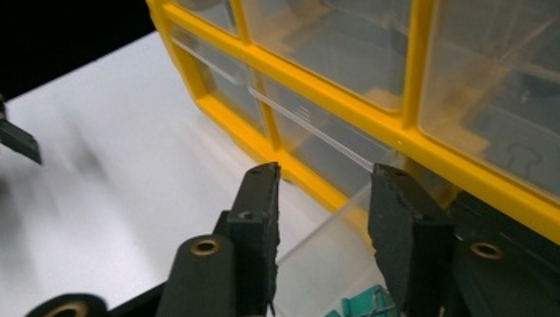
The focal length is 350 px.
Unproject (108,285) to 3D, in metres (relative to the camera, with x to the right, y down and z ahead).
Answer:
(-0.130, 0.096, 0.263)

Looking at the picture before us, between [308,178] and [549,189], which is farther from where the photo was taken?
[308,178]

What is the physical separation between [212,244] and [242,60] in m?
0.18

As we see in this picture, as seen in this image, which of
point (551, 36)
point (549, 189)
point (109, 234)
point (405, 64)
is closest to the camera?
point (551, 36)

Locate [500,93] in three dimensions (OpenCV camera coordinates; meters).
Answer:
(0.069, -0.020, 0.106)

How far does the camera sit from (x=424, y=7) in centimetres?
10.8

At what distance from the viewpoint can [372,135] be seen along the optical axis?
0.16 m

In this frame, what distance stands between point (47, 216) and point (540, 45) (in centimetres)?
37.7

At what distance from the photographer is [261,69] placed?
21.6cm

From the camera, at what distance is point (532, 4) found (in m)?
0.09

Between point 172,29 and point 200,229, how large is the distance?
6.77 inches

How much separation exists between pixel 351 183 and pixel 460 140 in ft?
0.34

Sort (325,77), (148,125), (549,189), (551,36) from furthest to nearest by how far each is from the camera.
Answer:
(148,125), (325,77), (549,189), (551,36)

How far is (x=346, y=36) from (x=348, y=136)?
5.2 centimetres

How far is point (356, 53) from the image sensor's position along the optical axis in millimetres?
149

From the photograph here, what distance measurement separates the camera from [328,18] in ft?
0.49

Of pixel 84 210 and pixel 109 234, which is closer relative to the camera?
pixel 109 234

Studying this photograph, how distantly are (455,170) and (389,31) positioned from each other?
0.194ft

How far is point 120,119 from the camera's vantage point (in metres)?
0.41

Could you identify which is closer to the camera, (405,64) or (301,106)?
(405,64)

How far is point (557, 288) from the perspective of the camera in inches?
7.82

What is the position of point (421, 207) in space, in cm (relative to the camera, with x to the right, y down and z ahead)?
(3.2, 1.1, 7.8)

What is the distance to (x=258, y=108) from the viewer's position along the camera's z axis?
26.1 cm
